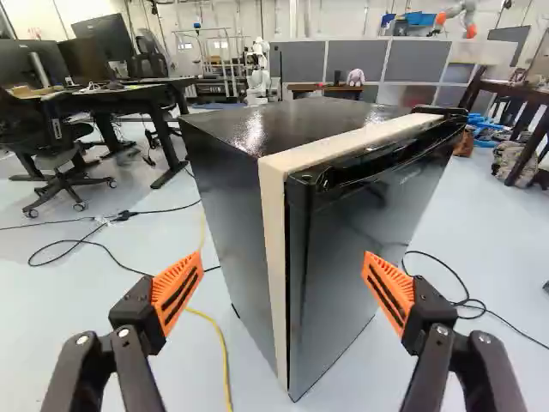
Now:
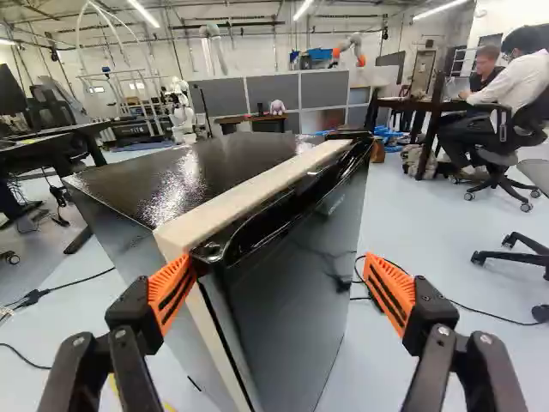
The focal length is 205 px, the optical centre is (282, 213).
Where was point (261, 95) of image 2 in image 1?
[340, 62]
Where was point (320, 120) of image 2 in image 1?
[402, 98]
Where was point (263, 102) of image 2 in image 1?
[342, 70]
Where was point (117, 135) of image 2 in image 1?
[198, 92]
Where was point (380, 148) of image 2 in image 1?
[469, 139]
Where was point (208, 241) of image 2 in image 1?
[301, 172]
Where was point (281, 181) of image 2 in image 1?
[364, 140]
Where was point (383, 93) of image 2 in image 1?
[490, 74]
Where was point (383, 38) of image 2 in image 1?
[505, 6]
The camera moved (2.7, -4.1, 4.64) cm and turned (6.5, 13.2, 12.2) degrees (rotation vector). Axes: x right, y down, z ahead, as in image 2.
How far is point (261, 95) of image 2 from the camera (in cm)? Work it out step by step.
Same point in image 1: (340, 62)
Lens distortion: small
With the camera's turn undone = (340, 62) rotated by (-6.5, -13.2, -12.2) degrees = (262, 95)
Disparity in x = 262 − 261 = 1 px, too small to triangulate
Depth by eye ≈ 316.8 cm
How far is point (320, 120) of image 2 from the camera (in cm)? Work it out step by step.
Same point in image 1: (402, 98)
Lens distortion: small
With the camera's turn undone = (402, 98) rotated by (-6.5, -13.2, -12.2) degrees = (321, 120)
Disparity in x = 321 − 320 = 1 px, too small to triangulate
Depth by eye ≈ 362.6 cm
